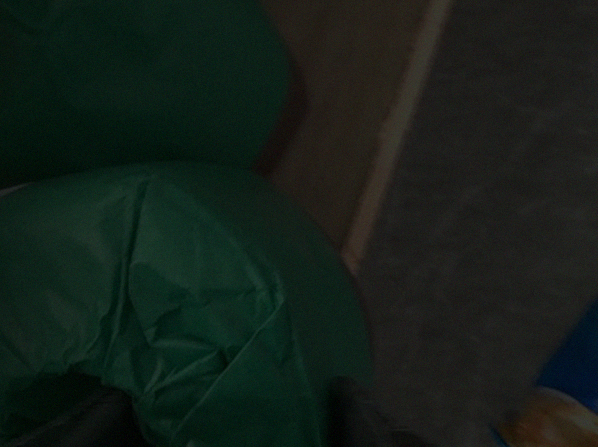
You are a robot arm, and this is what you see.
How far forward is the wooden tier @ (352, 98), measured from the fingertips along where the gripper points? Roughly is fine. 13 centimeters
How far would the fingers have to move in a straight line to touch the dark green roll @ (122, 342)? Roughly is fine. 4 centimeters
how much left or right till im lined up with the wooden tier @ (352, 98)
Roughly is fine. 4 centimeters to the right
